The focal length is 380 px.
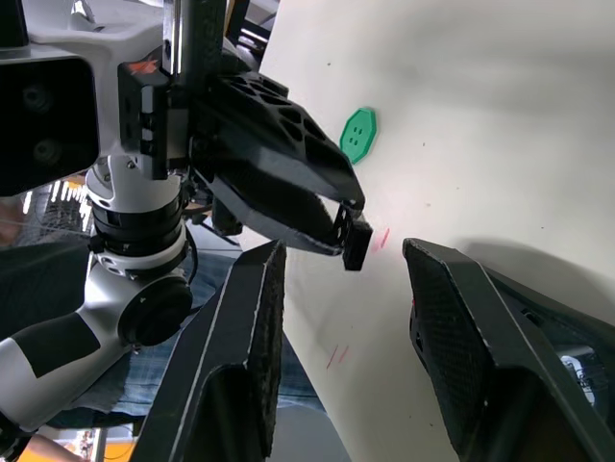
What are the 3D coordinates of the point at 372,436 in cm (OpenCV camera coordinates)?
(3.9, 13.1, 22.7)

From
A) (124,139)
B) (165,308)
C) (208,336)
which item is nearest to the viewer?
(208,336)

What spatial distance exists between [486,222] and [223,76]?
0.470 feet

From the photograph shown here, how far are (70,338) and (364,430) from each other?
0.716ft

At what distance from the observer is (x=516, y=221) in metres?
0.176

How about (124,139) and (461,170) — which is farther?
(461,170)

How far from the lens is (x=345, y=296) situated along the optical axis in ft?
0.932

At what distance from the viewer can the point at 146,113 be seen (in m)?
0.123

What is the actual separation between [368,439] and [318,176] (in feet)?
0.646

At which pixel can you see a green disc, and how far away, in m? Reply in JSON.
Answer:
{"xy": [356, 133], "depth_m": 0.311}

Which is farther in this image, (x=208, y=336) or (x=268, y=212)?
(x=268, y=212)

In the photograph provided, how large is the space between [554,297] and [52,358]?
1.012 feet

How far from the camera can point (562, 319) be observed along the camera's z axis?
0.417 feet

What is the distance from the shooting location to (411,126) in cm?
26.0

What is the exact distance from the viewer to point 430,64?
0.845 feet

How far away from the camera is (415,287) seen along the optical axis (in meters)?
0.095

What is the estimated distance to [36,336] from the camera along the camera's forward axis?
10.40 inches

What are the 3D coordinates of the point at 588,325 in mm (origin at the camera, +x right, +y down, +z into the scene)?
(93, 35, 124)
